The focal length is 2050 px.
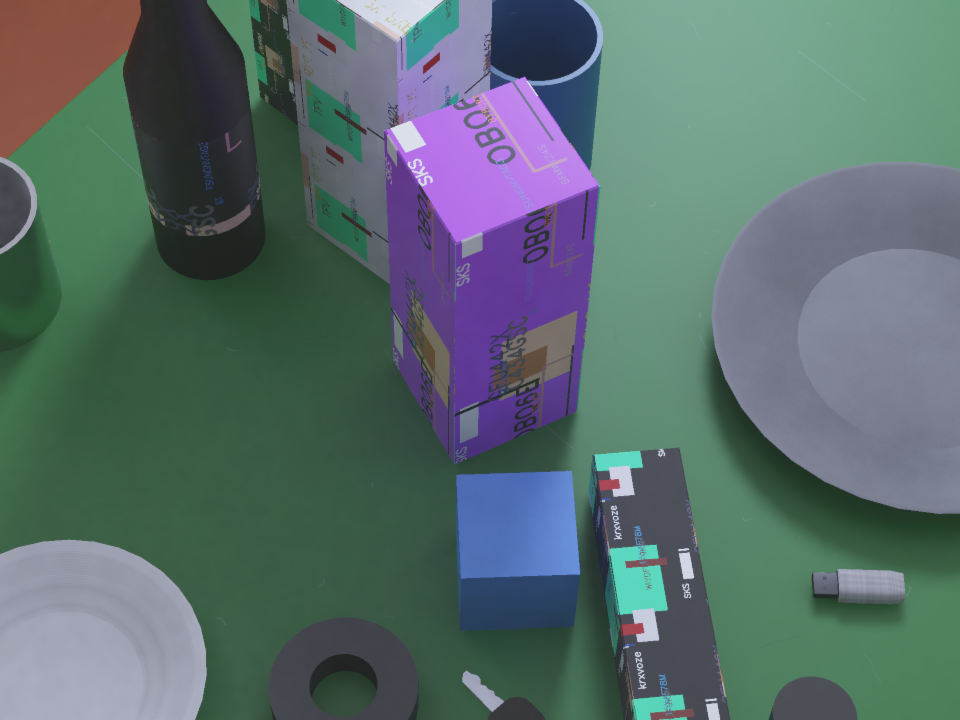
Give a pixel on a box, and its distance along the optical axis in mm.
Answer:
[489, 266], 916 mm

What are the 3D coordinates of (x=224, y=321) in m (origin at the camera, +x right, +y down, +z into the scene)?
(-0.136, -0.021, 1.095)

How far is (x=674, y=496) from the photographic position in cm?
99.4

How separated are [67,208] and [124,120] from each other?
68 millimetres

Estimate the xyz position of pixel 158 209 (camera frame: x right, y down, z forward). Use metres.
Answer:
(-0.168, -0.079, 1.070)

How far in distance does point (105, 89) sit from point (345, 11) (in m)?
0.278

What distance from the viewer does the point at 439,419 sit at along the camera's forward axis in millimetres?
1039

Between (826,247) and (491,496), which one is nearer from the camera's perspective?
(491,496)

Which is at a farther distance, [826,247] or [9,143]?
[9,143]

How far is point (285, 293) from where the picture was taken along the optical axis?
1.105m

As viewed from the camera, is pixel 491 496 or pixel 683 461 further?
pixel 683 461

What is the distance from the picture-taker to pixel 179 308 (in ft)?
3.605

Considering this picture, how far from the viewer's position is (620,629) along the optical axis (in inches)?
37.63

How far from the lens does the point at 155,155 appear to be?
1.027 meters

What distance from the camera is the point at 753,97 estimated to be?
118.6 centimetres

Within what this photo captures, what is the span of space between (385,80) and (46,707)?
13.24 inches

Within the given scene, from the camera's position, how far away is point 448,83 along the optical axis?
1002 mm

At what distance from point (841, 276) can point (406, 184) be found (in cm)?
29.8
